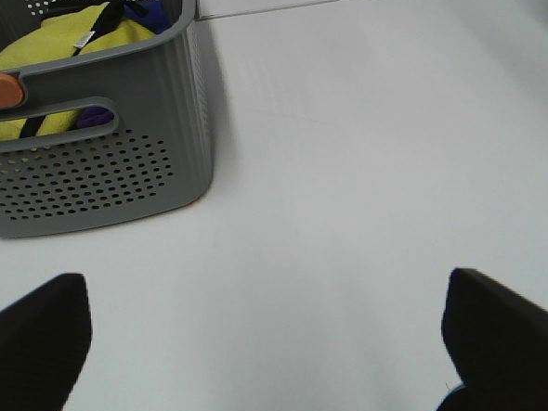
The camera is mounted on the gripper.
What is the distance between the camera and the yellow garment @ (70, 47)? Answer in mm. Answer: About 439 millimetres
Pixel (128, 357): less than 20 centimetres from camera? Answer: No
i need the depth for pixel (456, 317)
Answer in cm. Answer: About 11.7 centimetres
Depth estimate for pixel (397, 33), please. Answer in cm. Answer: About 60.0 centimetres
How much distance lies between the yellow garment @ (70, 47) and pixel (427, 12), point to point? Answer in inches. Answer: About 18.4 inches
